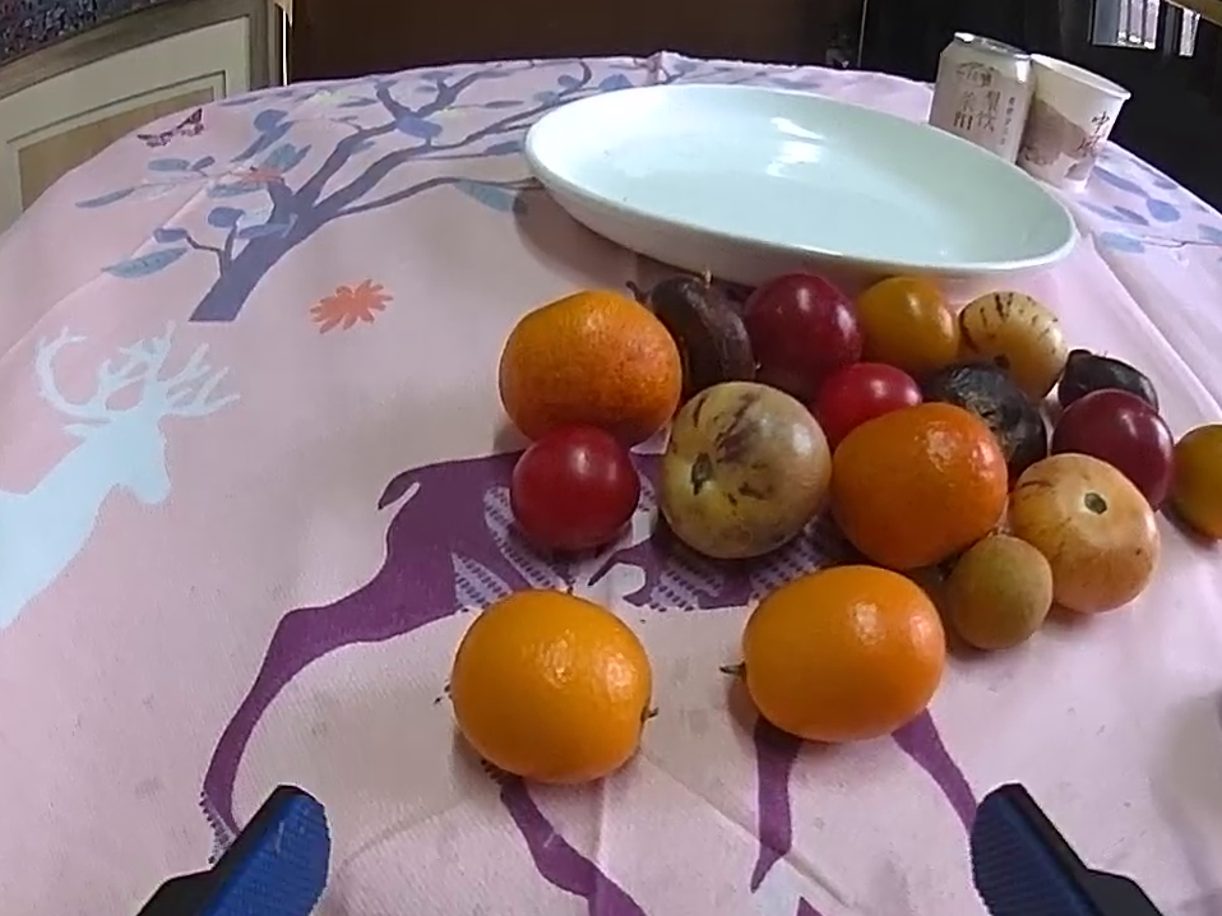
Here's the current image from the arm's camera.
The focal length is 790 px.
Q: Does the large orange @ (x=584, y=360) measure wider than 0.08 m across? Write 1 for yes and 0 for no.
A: 0
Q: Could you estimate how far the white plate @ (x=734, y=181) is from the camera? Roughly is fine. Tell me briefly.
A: Looks like 0.36 m.
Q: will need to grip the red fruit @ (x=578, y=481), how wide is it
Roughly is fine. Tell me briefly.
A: 0.03 m
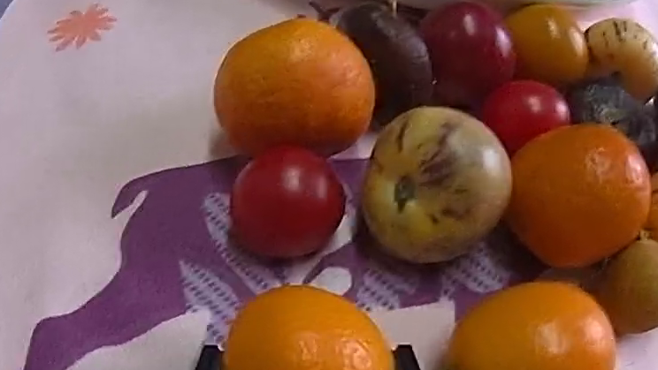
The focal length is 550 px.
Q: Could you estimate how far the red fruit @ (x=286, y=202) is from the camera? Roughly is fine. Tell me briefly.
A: Looks like 0.14 m.
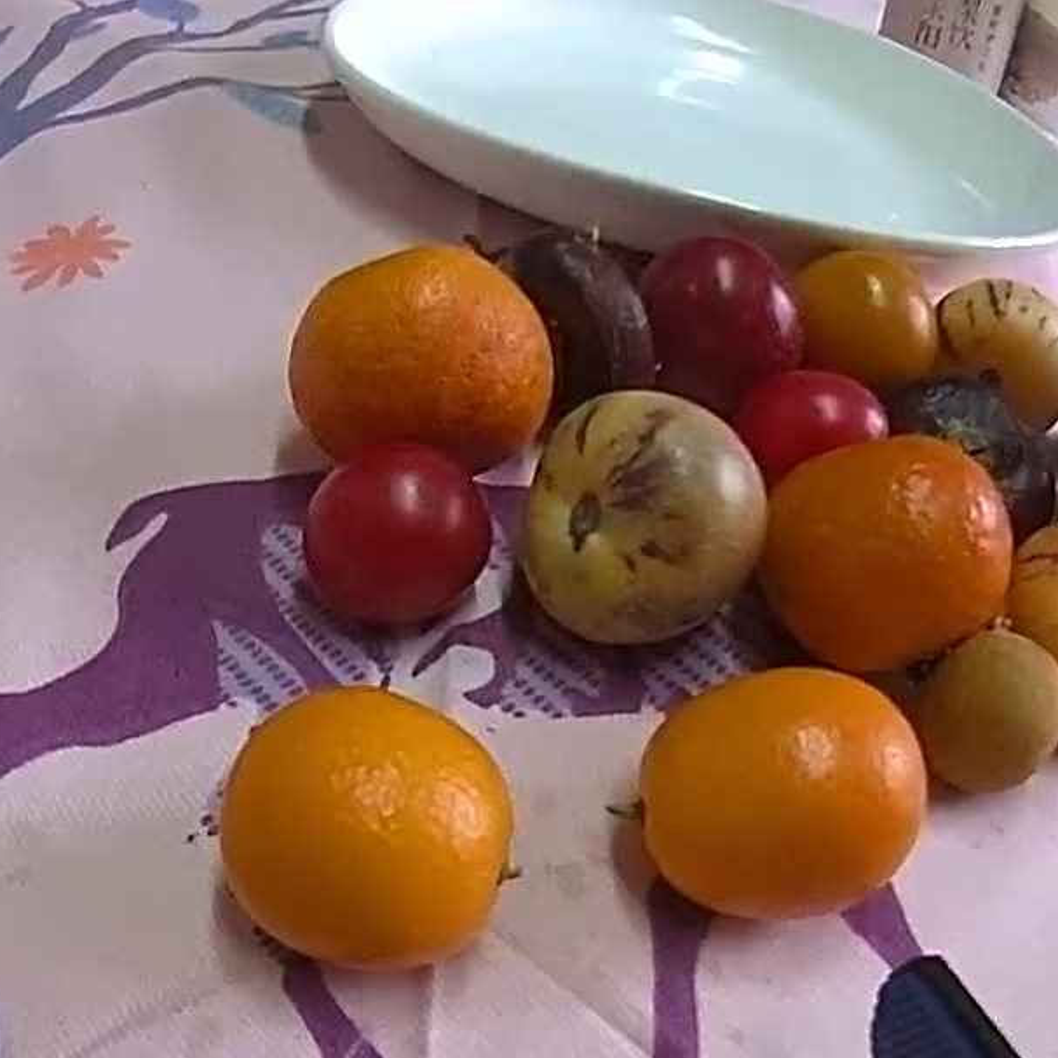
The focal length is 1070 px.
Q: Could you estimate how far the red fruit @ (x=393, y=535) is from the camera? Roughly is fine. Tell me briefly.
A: Looks like 0.17 m.
